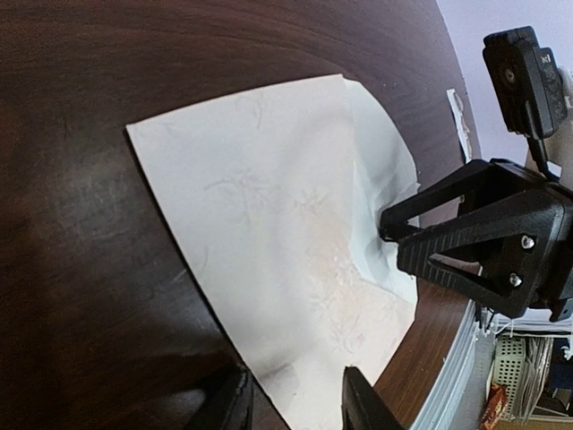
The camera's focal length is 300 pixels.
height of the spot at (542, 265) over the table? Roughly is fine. Its height is 0.09 m.
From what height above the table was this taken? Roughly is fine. The camera is at 0.08 m.
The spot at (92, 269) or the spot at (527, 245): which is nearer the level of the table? The spot at (92, 269) is lower.
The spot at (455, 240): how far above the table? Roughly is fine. Its height is 0.05 m.
